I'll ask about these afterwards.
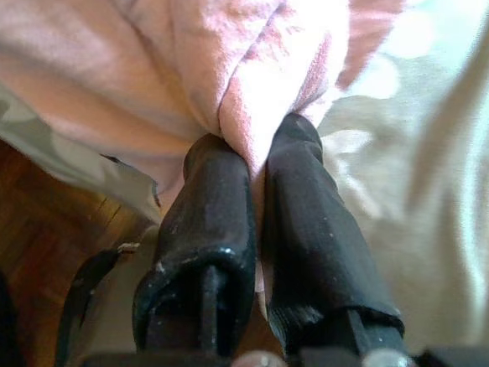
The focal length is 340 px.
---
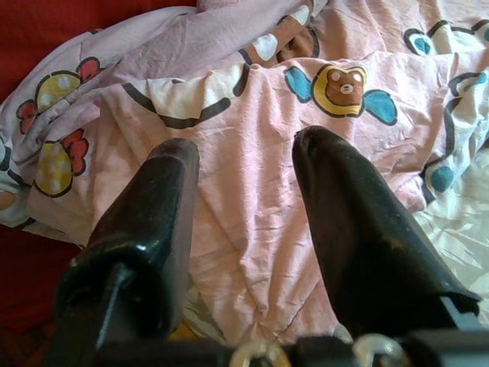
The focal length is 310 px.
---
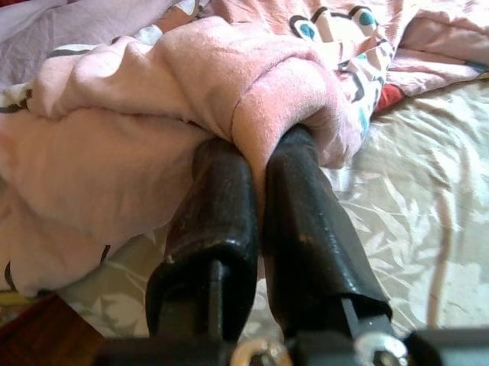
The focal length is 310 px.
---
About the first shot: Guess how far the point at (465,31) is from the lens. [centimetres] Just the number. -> 10.0
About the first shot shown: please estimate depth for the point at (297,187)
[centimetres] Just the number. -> 7.9
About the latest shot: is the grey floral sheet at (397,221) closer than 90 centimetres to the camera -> Yes.
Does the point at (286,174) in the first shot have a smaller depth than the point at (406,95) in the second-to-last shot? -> Yes.
